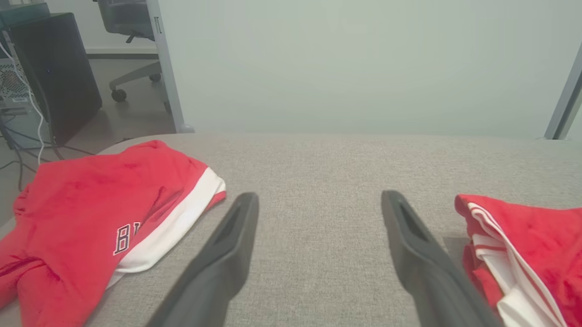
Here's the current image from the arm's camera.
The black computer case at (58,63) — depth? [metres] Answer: Approximately 1.397 m.
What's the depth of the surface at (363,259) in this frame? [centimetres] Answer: Approximately 25.5 cm.
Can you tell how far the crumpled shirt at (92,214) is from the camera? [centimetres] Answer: Approximately 28.9 cm.
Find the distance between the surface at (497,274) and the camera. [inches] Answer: Approximately 7.9 in.
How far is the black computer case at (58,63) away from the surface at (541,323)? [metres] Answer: Approximately 1.747 m.
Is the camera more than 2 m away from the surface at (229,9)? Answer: No.
